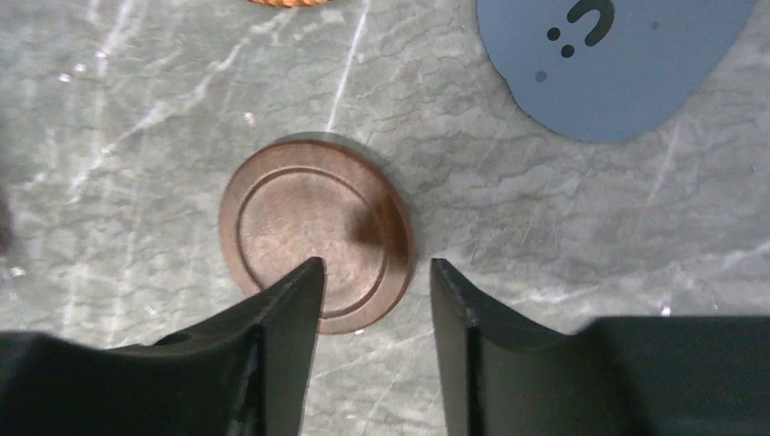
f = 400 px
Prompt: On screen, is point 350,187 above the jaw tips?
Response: yes

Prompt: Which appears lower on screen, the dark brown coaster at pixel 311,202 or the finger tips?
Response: the finger tips

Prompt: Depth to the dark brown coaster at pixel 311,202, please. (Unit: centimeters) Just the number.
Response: 16.9

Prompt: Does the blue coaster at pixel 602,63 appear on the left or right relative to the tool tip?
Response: right

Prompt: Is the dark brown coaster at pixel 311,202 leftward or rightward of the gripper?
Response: left

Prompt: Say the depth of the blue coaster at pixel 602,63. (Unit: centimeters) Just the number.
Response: 13.4

